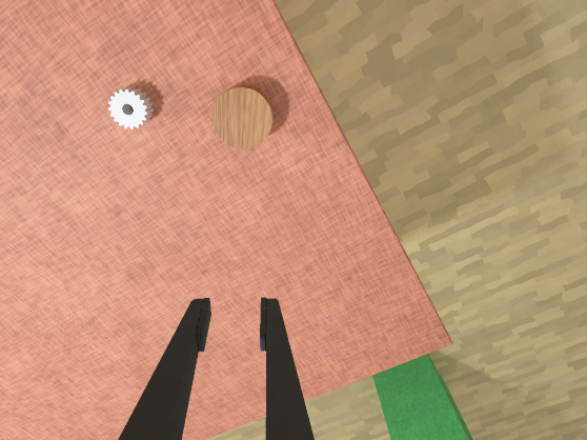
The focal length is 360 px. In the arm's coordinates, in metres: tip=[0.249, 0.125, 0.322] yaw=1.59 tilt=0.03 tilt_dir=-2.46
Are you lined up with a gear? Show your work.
Gear: pixel (125, 110)
Going straight down, the gripper lands at: (263, 123)
Error right in the image ≈ -0.134 m
Error up in the image ≈ 0.011 m
Image right, in the arm's axes = (cos(yaw), sin(yaw)) = (cos(1.59), sin(1.59)) = (-0.019, 1.000)
Image up, in the arm's axes = (-sin(yaw), cos(yaw)) = (-1.000, -0.019)
Move = error right × image right + error up × image up = -0.134 × (-0.019, 1.000) + 0.011 × (-1.000, -0.019) = (-0.008, -0.134) m
New position = tip + move = (0.249, 0.125) + (-0.008, -0.134) = (0.241, -0.009) m
Length of the move = √((-0.008)² + (-0.134)²) = 0.134 m
Lined up (within 0.02 m)? 0.134 ≥ 0.02, so no
